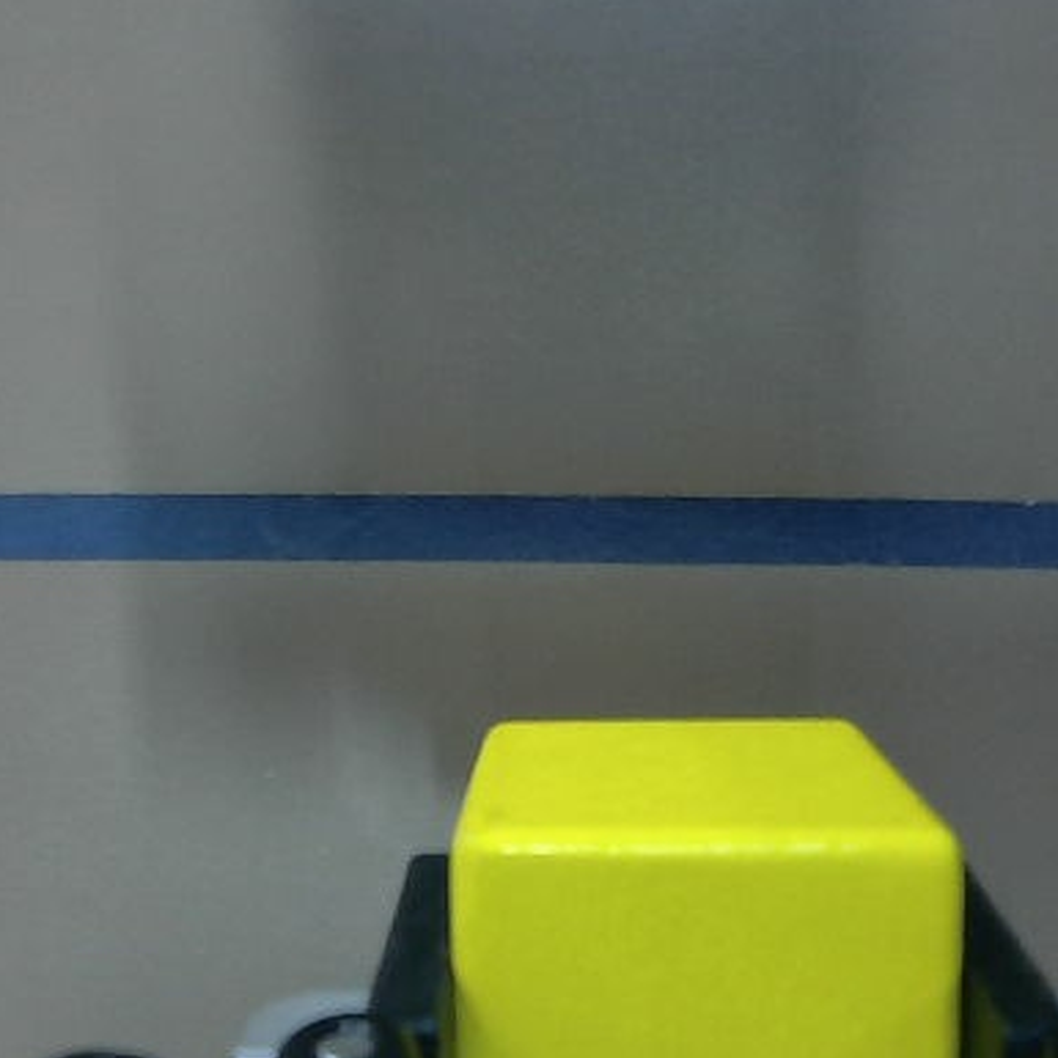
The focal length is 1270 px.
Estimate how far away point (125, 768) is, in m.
0.211
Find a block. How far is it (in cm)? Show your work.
Pixel: (710, 910)
Edges: (452, 946), (960, 946)
Apparent size = 960 - 452 = 508 px
Physical size ≈ 5.2 cm
Distance = focal length · physical size / apparent size = 1270 · 5.2 / 508 = 13.0 cm
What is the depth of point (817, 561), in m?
0.209
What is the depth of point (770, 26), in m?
0.206
